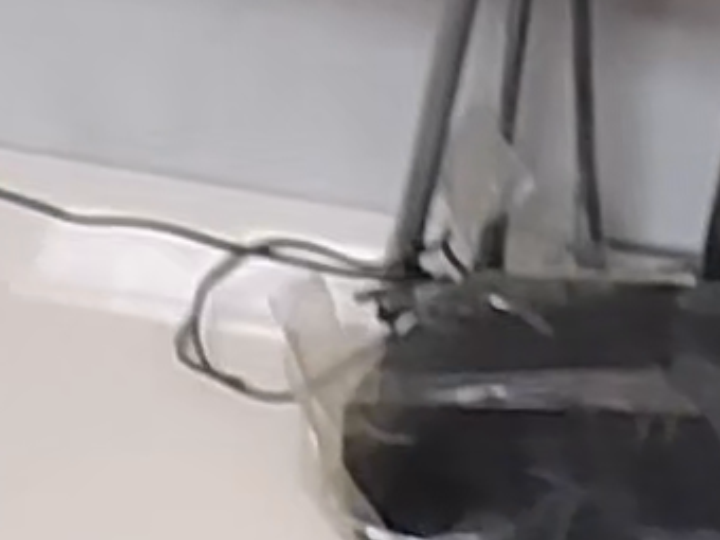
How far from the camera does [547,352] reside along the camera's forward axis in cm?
53.8

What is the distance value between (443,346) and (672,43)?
134 millimetres

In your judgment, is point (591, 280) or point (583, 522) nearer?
point (583, 522)

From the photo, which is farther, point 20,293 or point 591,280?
point 20,293

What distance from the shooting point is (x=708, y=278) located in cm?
56.8

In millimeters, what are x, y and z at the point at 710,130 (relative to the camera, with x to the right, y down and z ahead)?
(126, -50, 541)

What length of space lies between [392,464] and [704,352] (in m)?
0.116

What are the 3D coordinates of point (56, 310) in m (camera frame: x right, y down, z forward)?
(-0.132, 0.017, 0.672)

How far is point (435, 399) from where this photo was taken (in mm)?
536

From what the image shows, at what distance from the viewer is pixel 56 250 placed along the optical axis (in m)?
0.682

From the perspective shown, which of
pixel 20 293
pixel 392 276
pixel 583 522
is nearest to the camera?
pixel 583 522

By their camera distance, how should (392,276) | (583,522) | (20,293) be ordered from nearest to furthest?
1. (583,522)
2. (392,276)
3. (20,293)

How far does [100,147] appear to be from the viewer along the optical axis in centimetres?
65.6

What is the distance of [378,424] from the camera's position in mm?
533

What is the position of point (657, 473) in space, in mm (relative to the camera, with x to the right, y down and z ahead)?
(99, 68, 505)

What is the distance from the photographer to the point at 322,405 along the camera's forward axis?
539mm

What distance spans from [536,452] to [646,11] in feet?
0.512

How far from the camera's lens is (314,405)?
0.537 m

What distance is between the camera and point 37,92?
0.666 meters

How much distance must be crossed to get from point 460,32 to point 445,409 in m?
0.133

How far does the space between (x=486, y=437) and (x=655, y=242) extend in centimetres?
11.2

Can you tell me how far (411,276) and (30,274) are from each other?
0.656ft

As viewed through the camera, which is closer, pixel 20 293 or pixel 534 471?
pixel 534 471
